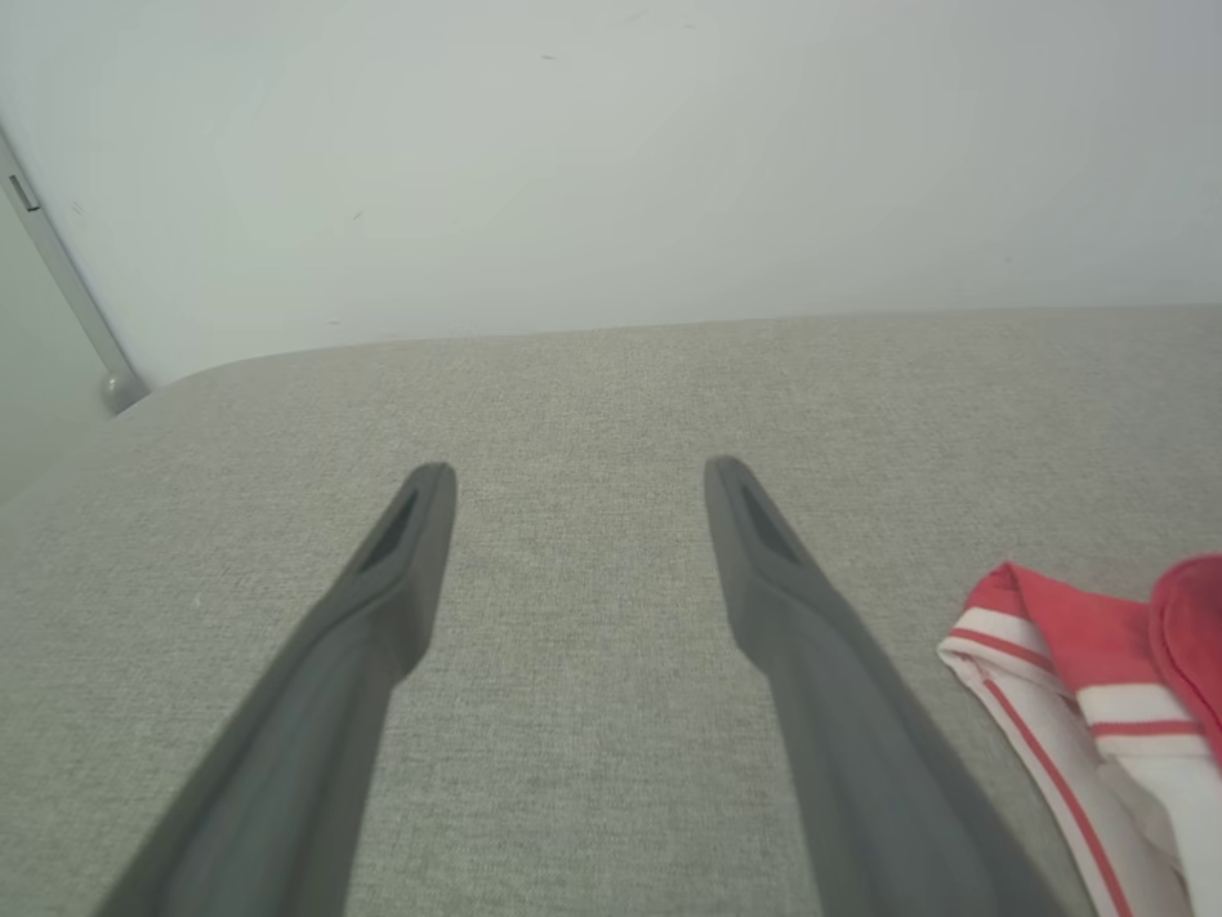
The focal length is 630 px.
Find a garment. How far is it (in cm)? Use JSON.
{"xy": [1044, 648], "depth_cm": 18.4}
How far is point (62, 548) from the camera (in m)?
0.29
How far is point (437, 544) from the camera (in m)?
0.09
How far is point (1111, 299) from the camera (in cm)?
61.5
